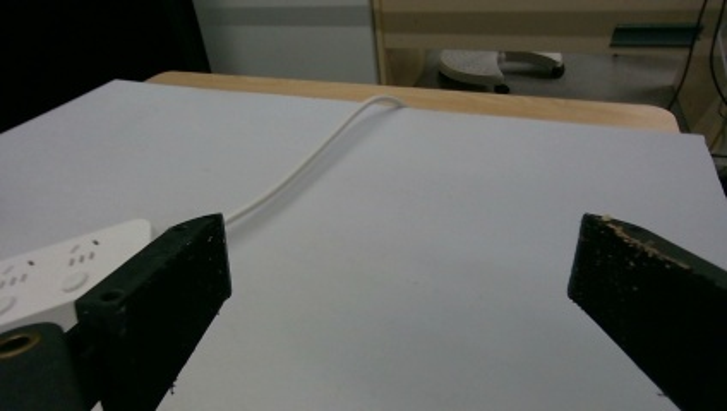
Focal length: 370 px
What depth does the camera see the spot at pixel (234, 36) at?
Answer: 151.0 cm
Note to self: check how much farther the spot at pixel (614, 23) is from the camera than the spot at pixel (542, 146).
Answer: 78.1 cm
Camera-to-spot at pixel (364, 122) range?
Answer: 41.4 cm
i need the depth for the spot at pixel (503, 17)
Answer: 121.9 cm
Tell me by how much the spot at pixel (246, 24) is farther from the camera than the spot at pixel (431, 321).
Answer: 124.8 cm
